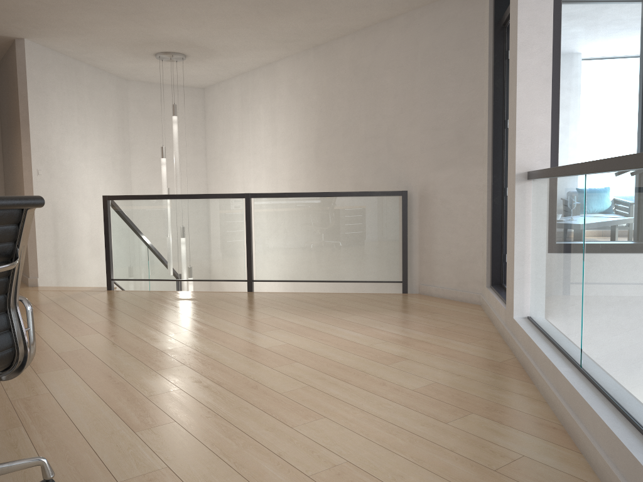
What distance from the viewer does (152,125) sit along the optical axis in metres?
8.47

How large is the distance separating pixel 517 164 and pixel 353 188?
2.88 metres

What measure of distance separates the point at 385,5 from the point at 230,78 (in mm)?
3637

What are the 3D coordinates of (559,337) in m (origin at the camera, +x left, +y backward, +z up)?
(-1.18, -2.77, -0.48)

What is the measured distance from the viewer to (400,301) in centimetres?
504

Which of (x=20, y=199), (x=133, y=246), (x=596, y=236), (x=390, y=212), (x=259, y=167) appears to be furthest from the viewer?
(x=259, y=167)

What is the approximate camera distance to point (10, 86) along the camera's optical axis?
6.46 meters

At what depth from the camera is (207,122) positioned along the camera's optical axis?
8917 mm

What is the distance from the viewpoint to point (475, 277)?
487 centimetres

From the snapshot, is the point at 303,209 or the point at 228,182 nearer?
the point at 303,209

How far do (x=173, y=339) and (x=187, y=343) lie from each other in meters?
0.17

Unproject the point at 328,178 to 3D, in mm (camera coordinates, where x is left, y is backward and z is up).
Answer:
(-77, -6475, 726)

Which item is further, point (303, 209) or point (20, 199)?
point (303, 209)

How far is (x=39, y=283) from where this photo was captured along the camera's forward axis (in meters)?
6.23

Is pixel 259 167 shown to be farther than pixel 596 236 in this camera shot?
Yes

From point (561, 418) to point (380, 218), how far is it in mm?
3264

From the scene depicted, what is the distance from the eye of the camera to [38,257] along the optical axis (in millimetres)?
6215

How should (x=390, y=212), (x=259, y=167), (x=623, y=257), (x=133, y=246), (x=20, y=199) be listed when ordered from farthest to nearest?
(x=259, y=167) > (x=133, y=246) > (x=390, y=212) > (x=623, y=257) > (x=20, y=199)

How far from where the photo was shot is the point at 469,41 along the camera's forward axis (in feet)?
15.6

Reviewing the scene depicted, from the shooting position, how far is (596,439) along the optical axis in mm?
1963

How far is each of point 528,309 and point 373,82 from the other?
319 cm

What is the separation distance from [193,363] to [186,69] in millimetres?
5418

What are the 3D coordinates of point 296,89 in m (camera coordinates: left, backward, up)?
(0.31, -6.88, 1.87)
